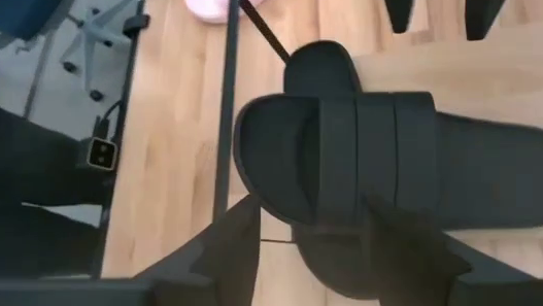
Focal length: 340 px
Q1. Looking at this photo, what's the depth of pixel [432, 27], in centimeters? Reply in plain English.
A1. The range from the camera to pixel [432, 27] is 38.9 centimeters.

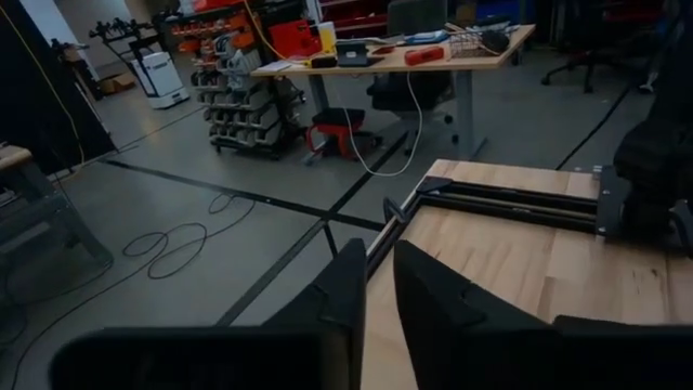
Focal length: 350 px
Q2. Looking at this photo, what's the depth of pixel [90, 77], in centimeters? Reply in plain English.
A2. The range from the camera to pixel [90, 77] is 577.4 centimeters.

